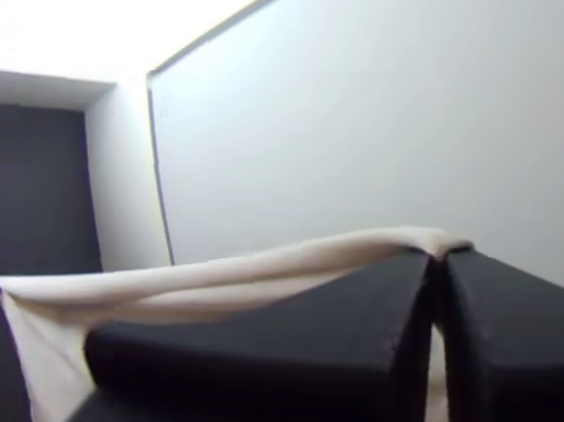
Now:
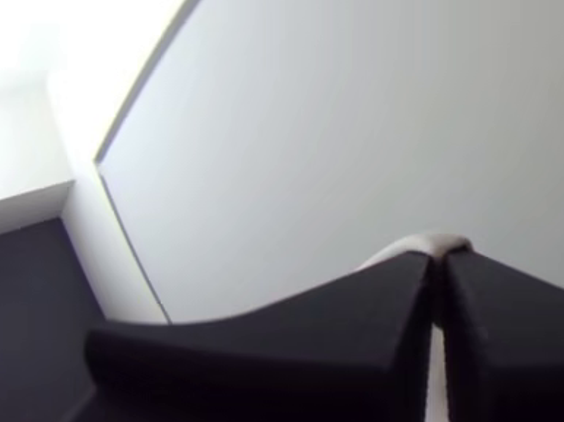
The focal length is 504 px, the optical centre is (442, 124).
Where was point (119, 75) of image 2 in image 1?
[204, 9]
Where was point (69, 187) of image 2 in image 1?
[108, 89]
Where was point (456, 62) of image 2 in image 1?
[509, 94]
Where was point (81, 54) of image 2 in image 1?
out of view
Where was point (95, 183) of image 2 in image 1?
[139, 94]
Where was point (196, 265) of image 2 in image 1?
[223, 191]
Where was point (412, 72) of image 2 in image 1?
[473, 92]
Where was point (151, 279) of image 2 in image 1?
[165, 200]
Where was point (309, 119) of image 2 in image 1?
[377, 101]
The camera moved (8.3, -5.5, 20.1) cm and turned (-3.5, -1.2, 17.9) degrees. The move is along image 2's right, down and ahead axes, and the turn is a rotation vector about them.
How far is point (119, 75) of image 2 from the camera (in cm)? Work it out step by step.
In image 1: (204, 9)
Lens distortion: too large to triangulate
Depth by eye ≈ 102.0 cm
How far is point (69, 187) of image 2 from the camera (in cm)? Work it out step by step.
In image 1: (108, 89)
Lens distortion: too large to triangulate
Depth by eye ≈ 136.9 cm
